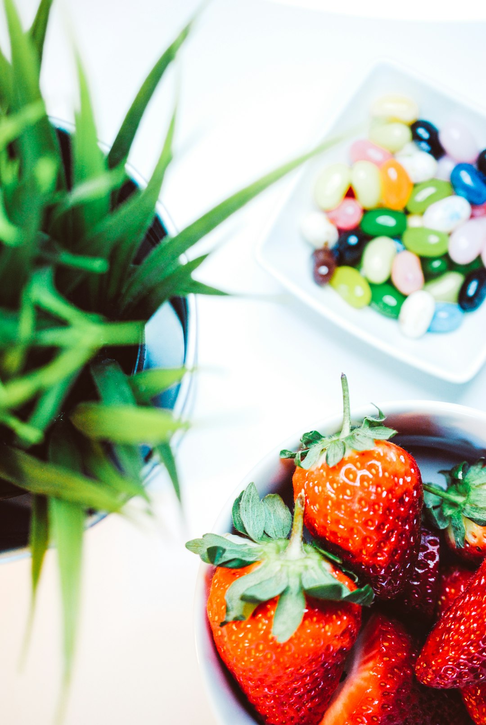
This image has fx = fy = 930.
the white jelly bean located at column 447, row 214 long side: 0.017 m
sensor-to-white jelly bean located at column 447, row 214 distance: 0.320 m
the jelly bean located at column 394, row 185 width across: 0.011 m
